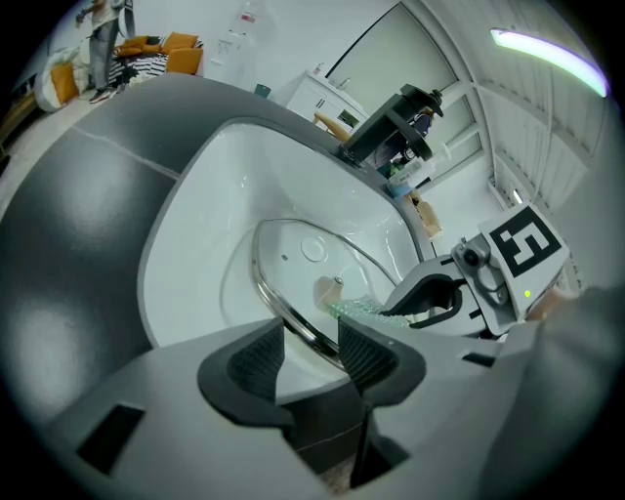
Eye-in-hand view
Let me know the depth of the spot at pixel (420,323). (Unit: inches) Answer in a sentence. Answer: From the lens, the spot at pixel (420,323) is about 5.0 in away.
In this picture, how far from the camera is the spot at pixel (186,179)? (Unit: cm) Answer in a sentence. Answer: The distance from the camera to the spot at pixel (186,179) is 9.4 cm.
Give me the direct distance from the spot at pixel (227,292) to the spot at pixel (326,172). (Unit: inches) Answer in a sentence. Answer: The distance of the spot at pixel (227,292) from the spot at pixel (326,172) is about 9.8 in.
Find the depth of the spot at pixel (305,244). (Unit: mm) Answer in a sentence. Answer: The depth of the spot at pixel (305,244) is 308 mm.
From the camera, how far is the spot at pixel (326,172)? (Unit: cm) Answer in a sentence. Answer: Relative to the camera, the spot at pixel (326,172) sits at a depth of 25.3 cm.
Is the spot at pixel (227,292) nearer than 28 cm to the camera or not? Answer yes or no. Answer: yes
